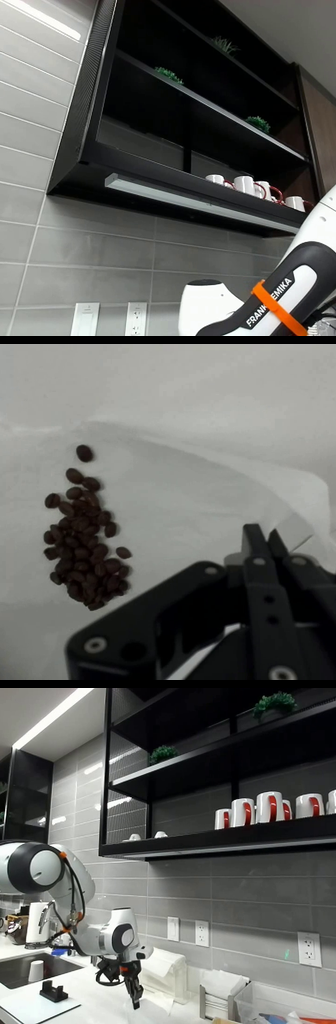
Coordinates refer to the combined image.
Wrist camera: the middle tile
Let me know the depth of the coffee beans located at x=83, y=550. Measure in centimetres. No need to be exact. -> 23 cm
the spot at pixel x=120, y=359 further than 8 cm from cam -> yes
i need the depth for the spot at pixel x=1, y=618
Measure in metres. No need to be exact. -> 0.28 m
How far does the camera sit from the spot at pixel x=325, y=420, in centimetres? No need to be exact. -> 18 cm
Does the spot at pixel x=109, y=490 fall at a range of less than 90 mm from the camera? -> no
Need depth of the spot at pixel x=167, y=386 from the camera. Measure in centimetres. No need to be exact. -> 18 cm
